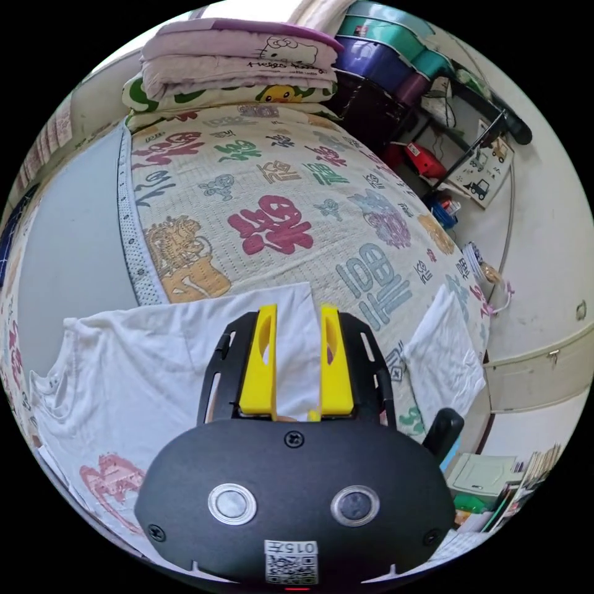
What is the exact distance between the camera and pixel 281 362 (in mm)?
261

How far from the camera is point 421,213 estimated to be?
1.967 ft

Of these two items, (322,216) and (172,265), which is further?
(322,216)

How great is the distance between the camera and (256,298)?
280 mm

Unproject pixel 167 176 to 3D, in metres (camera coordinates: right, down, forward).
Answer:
(-0.325, -0.315, 0.286)

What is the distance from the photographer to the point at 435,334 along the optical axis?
35.3 centimetres

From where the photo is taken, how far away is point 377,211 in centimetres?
46.7

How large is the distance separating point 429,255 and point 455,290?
17.5cm

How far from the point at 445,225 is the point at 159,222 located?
6.689 feet

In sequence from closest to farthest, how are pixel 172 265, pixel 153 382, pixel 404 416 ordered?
1. pixel 153 382
2. pixel 172 265
3. pixel 404 416

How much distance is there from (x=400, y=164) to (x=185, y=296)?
6.335ft

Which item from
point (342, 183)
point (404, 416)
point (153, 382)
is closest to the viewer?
point (153, 382)

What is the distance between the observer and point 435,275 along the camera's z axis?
1.571 ft

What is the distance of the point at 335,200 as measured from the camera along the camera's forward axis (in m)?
0.416

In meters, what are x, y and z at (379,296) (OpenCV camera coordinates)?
(0.180, -0.014, 0.363)

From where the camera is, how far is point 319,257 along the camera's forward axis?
1.124ft

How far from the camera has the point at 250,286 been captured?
283 millimetres

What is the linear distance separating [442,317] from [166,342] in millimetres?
609

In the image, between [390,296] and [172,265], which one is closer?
[172,265]

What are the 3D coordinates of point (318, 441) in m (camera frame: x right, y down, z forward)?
(0.006, 0.044, 0.045)

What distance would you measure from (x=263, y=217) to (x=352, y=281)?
227 millimetres

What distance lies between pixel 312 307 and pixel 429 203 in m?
1.803
